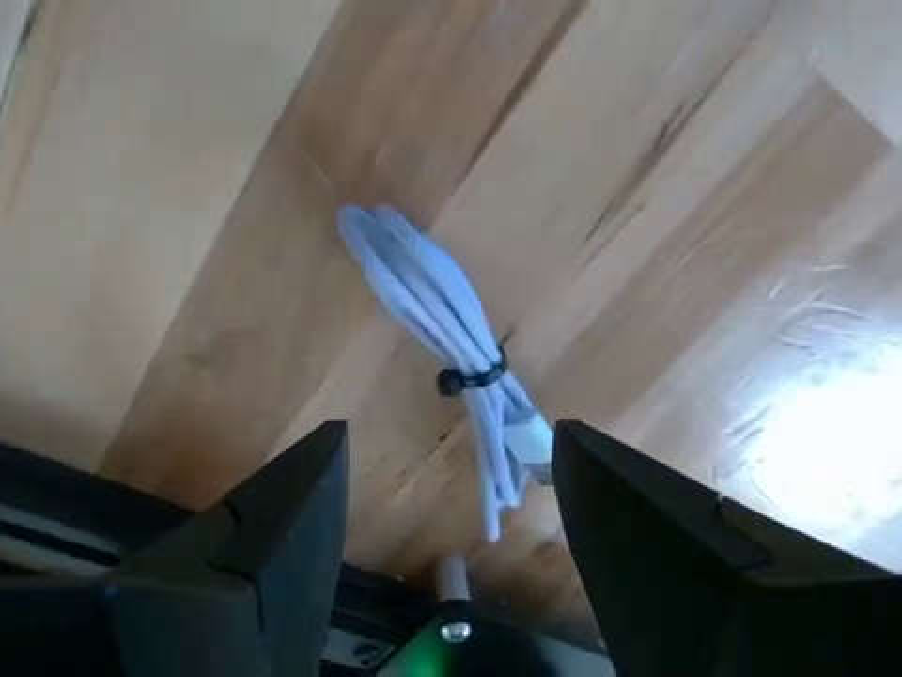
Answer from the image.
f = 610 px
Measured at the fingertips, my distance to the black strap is 5.5 centimeters.
